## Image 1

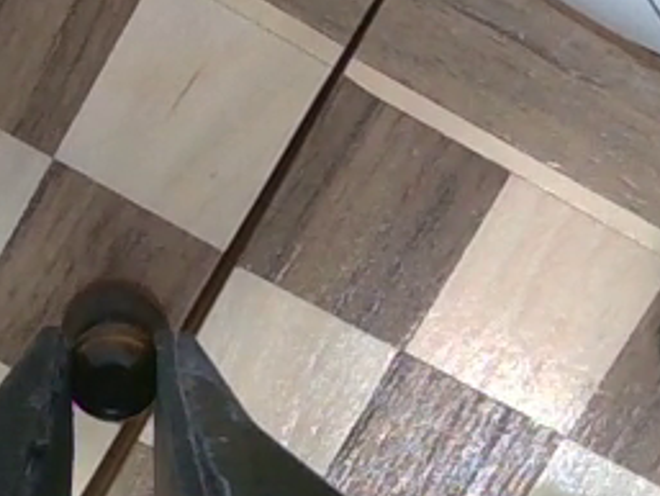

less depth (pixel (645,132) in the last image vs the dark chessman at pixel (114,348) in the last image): The dark chessman at pixel (114,348) in the last image
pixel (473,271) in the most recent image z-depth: 17.0 cm
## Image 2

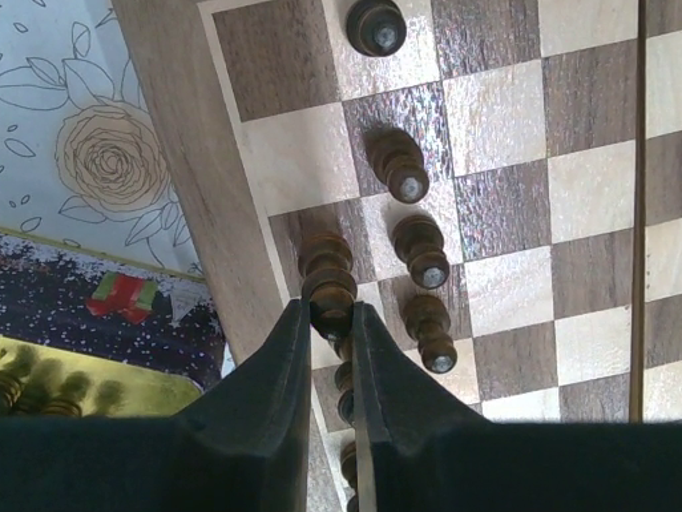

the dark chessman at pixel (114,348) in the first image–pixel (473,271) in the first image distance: 5.9 cm
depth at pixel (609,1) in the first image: 19.3 cm
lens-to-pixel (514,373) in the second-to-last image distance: 17.5 cm
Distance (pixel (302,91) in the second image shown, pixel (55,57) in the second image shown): 8.2 cm
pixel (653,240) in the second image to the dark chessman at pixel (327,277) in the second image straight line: 11.6 cm
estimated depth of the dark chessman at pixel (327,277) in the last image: 15.3 cm
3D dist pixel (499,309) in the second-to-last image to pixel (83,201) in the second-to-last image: 6.4 cm
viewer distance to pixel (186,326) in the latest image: 18.6 cm
